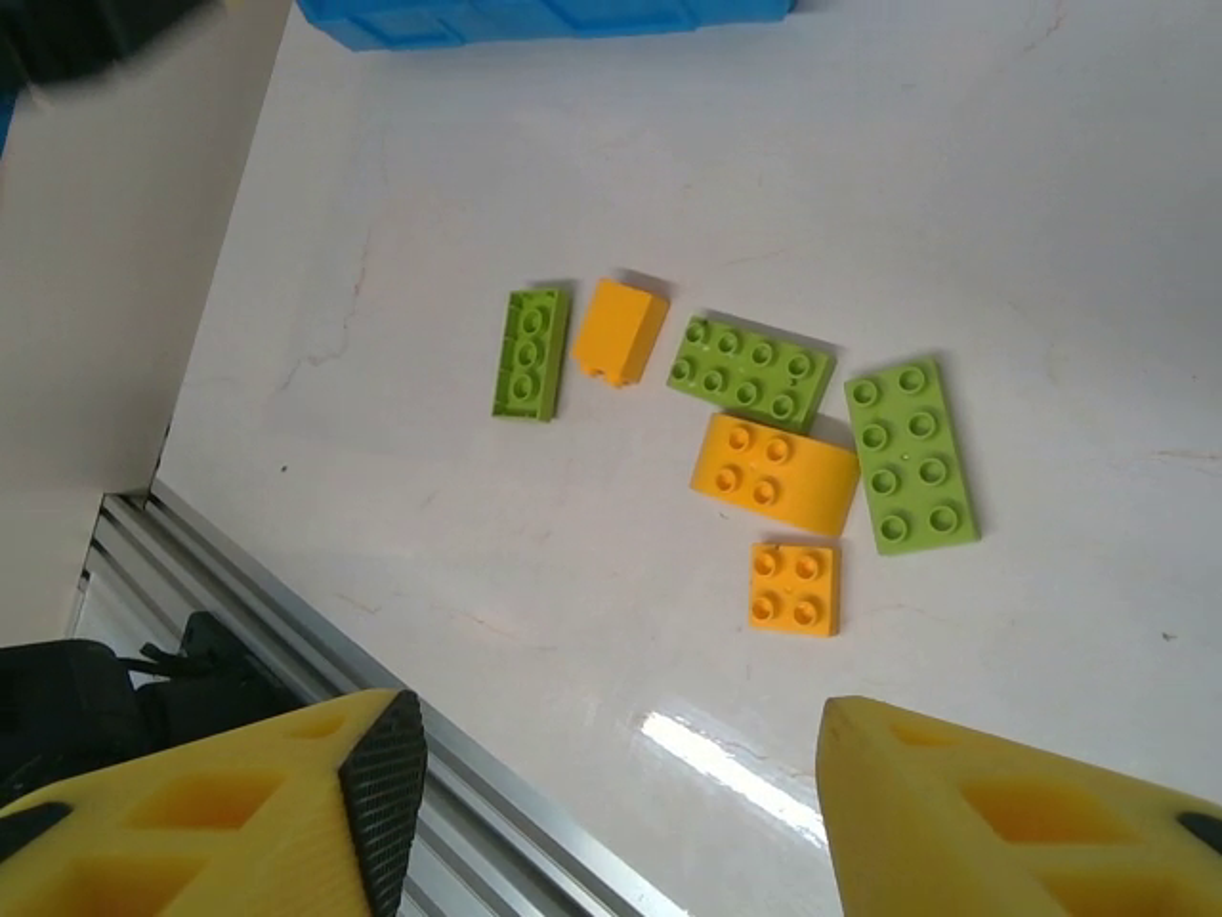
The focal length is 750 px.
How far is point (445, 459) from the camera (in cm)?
40.3
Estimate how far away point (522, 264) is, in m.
0.388
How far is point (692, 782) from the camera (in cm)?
29.6
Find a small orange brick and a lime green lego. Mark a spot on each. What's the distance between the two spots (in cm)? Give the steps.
Small orange brick: pixel (795, 577), depth ≈ 26.9 cm
Lime green lego: pixel (537, 323), depth ≈ 36.5 cm
Offset in the image plane ≈ 14.8 cm
Depth offset = 36.5 - 26.9 = 9.6 cm
Distance = √(offset in the image plane² + depth offset²) = √(14.8² + 9.6²) = 17.6 cm
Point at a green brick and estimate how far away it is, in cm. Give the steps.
Pixel: (913, 482)
Opposite edges: (886, 369), (929, 548)
Apparent size = √((929 - 886)² + (548 - 369)²) = 184 px
Real size ≈ 6.3 cm
Depth = focal length × real size / apparent size = 750 × 6.3 / 184 = 25.7 cm
